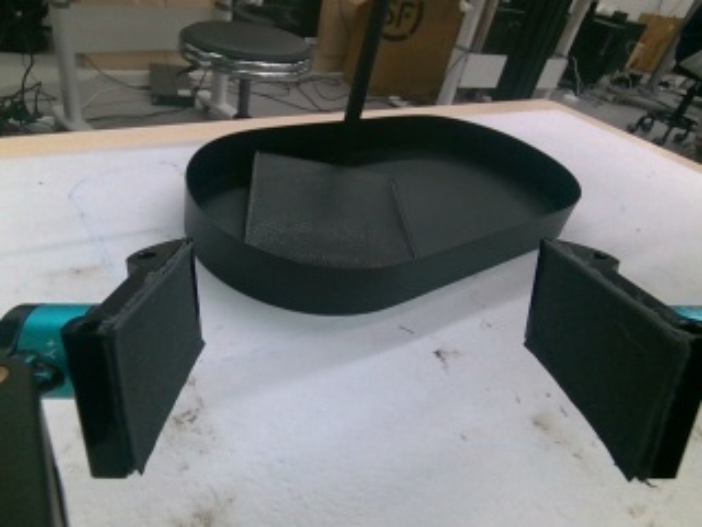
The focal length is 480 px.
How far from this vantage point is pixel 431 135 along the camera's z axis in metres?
0.41

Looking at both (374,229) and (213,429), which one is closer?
(213,429)

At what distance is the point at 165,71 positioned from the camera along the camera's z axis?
1.98 m

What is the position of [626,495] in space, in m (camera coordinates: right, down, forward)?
(0.106, 0.089, 0.189)

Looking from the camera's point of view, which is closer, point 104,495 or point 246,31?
point 104,495

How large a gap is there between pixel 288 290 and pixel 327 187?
109 mm

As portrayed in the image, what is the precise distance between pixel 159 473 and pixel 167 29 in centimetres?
173.7

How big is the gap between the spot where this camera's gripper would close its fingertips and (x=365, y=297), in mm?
121

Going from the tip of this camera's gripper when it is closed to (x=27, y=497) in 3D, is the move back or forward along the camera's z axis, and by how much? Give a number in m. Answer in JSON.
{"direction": "back", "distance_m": 0.069}

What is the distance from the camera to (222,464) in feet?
0.53

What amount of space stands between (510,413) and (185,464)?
13.5 centimetres

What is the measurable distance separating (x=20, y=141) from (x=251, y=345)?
0.781 ft

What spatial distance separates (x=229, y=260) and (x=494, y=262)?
0.537 feet

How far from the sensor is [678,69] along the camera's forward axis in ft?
9.16

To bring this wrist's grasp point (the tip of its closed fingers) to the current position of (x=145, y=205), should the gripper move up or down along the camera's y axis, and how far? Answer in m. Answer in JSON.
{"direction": "up", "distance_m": 0.041}

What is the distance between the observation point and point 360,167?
36.5 centimetres

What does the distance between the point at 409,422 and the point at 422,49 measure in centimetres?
247.3

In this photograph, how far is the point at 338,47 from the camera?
2584mm

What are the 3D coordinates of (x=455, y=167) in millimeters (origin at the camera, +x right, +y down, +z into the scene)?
(88, -81, 410)

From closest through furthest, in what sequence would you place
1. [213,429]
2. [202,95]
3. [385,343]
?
[213,429] → [385,343] → [202,95]

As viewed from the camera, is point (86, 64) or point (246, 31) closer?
point (246, 31)

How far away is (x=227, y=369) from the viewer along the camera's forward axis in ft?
0.64

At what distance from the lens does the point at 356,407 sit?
19.5 centimetres

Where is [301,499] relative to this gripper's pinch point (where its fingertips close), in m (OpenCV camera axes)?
(-0.020, 0.073, 0.046)

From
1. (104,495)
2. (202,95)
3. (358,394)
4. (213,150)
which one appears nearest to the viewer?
(104,495)

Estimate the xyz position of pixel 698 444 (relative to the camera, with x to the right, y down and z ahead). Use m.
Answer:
(0.154, 0.080, 0.220)

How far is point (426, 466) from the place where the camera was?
180 millimetres
